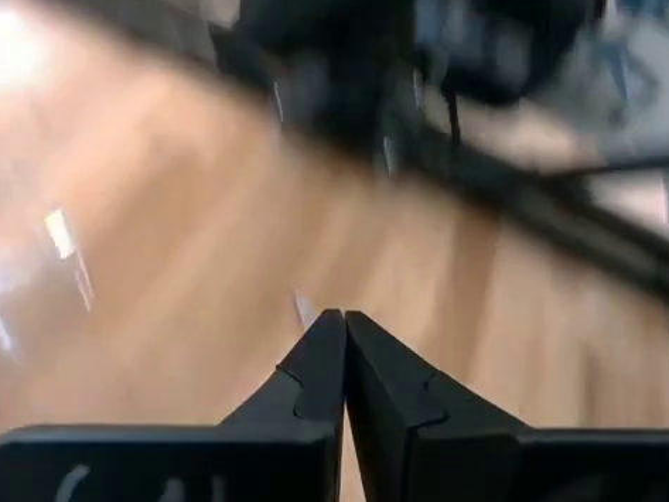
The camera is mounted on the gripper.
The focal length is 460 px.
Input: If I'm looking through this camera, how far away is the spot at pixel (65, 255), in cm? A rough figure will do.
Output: 29 centimeters
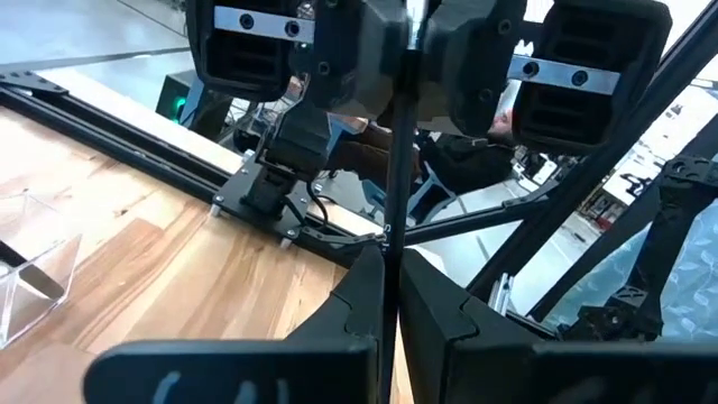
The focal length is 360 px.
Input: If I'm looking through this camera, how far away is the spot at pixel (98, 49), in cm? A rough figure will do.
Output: 260 centimeters
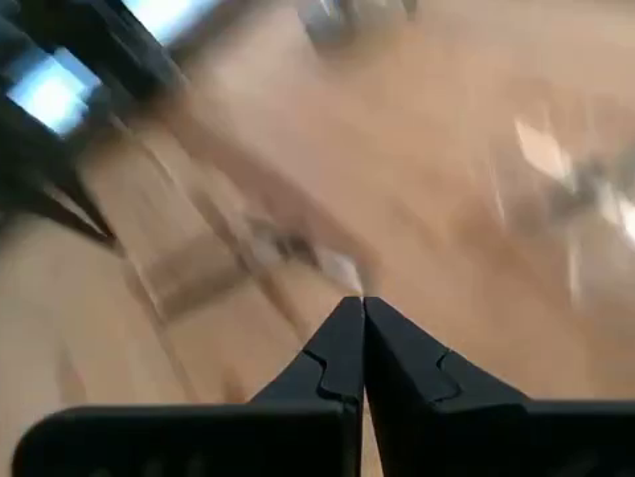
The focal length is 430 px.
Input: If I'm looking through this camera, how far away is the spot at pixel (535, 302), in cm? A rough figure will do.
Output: 26 centimeters
